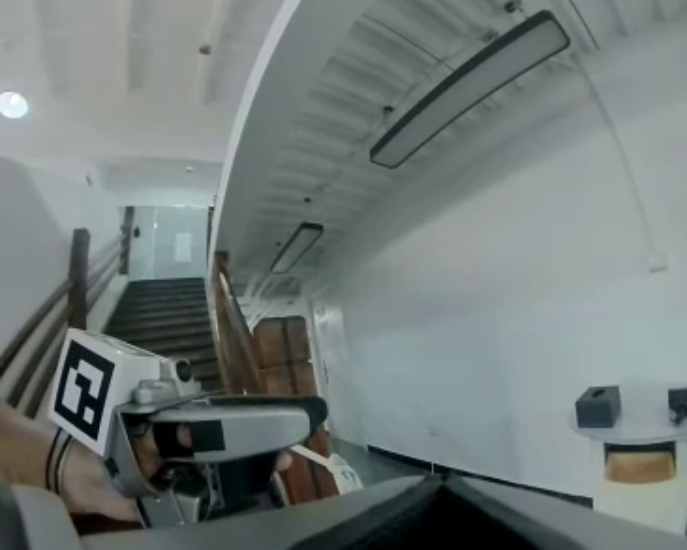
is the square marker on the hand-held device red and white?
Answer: No, the square marker is black and white.
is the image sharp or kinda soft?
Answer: It's fairly soft and low-res, with fine details smeared.
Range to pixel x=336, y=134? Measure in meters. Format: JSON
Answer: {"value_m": 1.98}
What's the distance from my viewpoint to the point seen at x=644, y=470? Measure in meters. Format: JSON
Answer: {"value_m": 0.40}
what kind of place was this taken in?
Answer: Indoor room with a staircase
